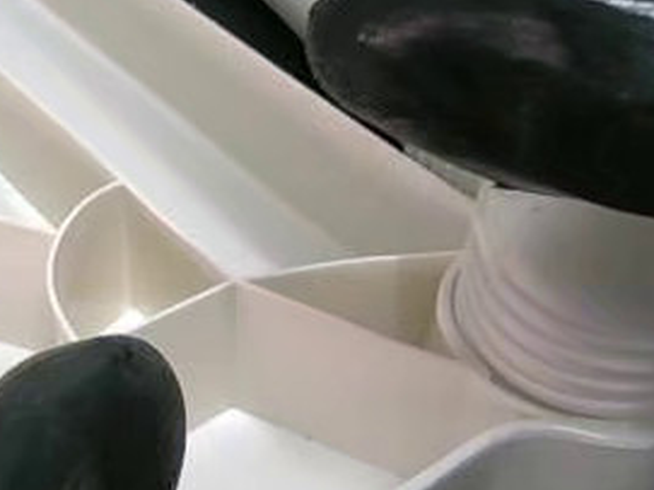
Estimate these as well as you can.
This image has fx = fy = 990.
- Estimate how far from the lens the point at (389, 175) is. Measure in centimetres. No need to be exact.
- About 18 cm
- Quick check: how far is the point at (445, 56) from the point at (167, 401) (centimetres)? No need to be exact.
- About 4 cm
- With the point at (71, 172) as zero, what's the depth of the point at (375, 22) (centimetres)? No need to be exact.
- About -11 cm
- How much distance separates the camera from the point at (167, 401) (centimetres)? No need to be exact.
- About 9 cm
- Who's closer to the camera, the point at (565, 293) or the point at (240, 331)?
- The point at (565, 293)
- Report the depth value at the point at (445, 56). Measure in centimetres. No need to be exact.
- About 9 cm
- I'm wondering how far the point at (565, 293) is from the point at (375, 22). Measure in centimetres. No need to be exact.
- About 6 cm
